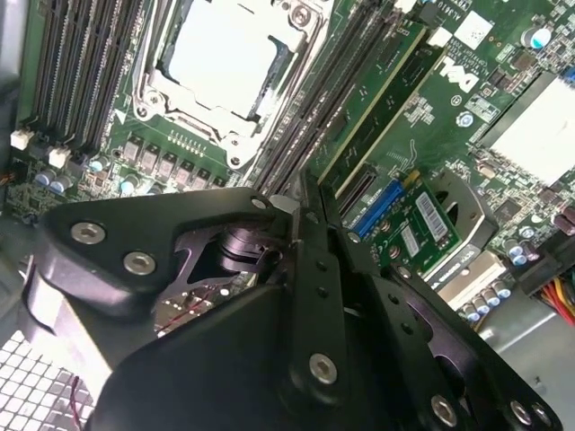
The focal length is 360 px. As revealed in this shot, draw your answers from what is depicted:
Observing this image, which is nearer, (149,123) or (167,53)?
(167,53)

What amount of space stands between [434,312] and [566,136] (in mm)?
133

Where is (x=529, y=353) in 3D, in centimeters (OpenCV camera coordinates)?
(15.1, 8.7, 21.8)

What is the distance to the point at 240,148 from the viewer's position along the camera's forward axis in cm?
19.6

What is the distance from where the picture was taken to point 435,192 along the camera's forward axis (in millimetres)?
174

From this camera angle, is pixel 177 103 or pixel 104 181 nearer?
pixel 177 103

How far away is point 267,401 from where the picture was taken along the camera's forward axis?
6.0cm

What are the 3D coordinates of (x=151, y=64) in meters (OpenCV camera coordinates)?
(-0.066, -0.073, 0.174)

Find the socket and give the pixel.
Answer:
[228, 68]

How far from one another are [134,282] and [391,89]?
145 millimetres

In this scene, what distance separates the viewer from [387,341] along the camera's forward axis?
0.080 meters

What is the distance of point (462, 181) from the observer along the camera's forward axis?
0.522 feet

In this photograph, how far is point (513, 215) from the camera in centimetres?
21.3

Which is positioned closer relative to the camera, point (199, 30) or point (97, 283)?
point (97, 283)

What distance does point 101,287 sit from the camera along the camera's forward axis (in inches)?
2.61

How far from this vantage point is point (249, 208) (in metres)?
0.113

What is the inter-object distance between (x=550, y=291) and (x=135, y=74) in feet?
0.859

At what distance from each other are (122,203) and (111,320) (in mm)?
29
